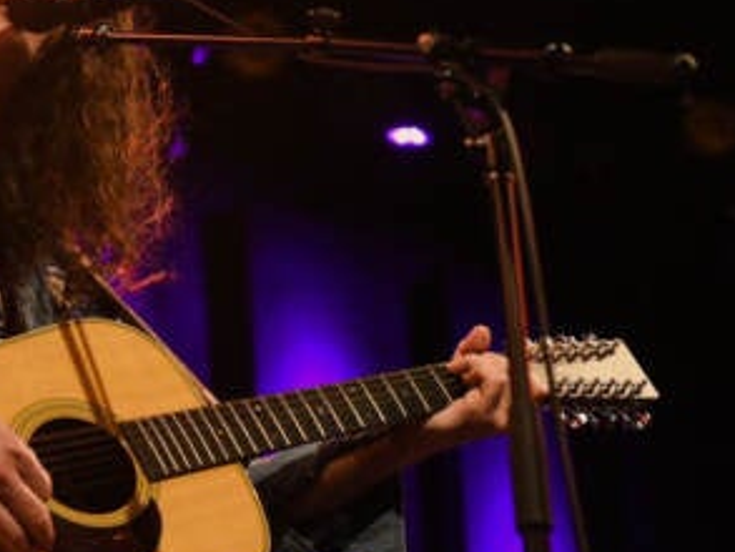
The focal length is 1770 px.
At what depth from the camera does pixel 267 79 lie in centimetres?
609

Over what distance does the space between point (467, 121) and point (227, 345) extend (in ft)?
11.7

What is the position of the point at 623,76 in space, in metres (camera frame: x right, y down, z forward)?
(0.34, -0.27, 2.41)

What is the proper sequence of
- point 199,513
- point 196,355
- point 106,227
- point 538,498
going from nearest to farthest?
point 538,498, point 199,513, point 106,227, point 196,355

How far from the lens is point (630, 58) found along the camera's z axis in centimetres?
237

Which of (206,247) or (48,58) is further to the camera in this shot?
(206,247)

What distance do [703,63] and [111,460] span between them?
14.0 feet

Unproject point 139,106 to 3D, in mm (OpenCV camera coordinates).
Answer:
(-478, -356, 3698)

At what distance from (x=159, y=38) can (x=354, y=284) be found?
3839 mm

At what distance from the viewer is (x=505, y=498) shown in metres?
6.64

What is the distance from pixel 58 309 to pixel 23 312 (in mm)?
114

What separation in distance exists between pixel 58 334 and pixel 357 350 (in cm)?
358

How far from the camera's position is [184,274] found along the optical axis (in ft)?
19.1

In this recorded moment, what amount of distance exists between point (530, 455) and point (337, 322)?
4258mm

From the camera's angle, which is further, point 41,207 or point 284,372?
point 284,372

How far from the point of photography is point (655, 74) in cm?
240

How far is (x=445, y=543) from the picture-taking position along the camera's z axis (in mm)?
6307

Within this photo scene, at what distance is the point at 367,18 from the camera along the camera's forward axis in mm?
5951

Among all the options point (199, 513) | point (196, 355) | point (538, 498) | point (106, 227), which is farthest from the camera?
point (196, 355)

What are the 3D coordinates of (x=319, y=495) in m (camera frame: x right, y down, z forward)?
(-0.08, 0.39, 3.15)

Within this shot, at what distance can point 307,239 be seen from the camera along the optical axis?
636 centimetres

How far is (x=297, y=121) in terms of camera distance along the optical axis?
6302 mm
